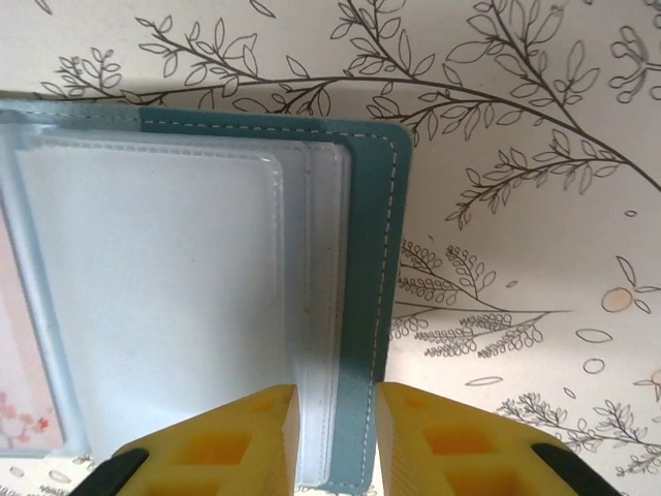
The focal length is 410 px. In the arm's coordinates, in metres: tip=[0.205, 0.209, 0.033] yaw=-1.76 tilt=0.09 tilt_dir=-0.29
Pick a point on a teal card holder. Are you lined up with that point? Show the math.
Teal card holder: at (170, 229)
Going straight down, the gripper lands at: (337, 358)
Gap right in the picture: about -0.038 m
Gap up in the picture: about 0.039 m
Picture right, in the arm's axes = (cos(yaw), sin(yaw)) = (cos(-1.76), sin(-1.76)) = (-0.188, -0.982)
Picture up, in the arm's axes = (-sin(yaw), cos(yaw)) = (0.982, -0.188)
Move = gap right * picture right + gap up * picture up = -0.038 * (-0.188, -0.982) + 0.039 * (0.982, -0.188) = (0.045, 0.030) m
Target = tip + move = (0.205, 0.209) + (0.045, 0.030) = (0.250, 0.239) m
Length of the move = sqrt(0.045^2 + 0.030^2) = 0.054 m
Lined up (within 0.02 m)? 0.054 >= 0.02, so no
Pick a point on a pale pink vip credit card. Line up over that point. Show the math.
Pale pink vip credit card: at (28, 415)
Going straight down, the gripper lands at: (337, 358)
Gap right in the picture: about -0.087 m
Gap up in the picture: about -0.016 m
Picture right, in the arm's axes = (cos(yaw), sin(yaw)) = (cos(-1.76), sin(-1.76)) = (-0.188, -0.982)
Picture up, in the arm's axes = (-sin(yaw), cos(yaw)) = (0.982, -0.188)
Move = gap right * picture right + gap up * picture up = -0.087 * (-0.188, -0.982) + (-0.016) * (0.982, -0.188) = (0.001, 0.088) m
Target = tip + move = (0.205, 0.209) + (0.001, 0.088) = (0.206, 0.297) m
Length of the move = sqrt(0.001^2 + 0.088^2) = 0.088 m
Lined up before the move (within 0.02 m)? 0.088 >= 0.02, so no
